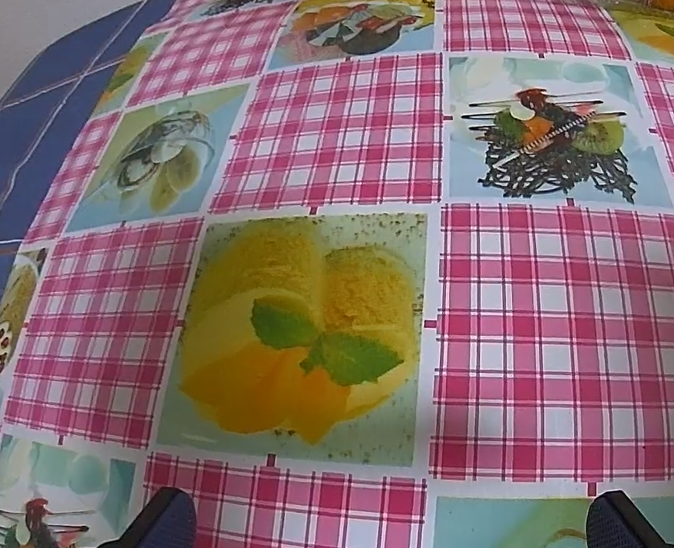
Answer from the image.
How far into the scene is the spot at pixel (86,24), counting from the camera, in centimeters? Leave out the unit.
53.6
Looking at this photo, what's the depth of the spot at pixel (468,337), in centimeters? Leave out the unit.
18.1
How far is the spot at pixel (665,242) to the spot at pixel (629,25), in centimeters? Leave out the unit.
20.0
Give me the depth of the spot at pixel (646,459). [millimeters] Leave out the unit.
137
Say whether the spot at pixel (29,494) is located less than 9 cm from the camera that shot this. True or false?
false
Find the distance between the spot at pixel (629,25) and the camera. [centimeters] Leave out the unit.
26.3
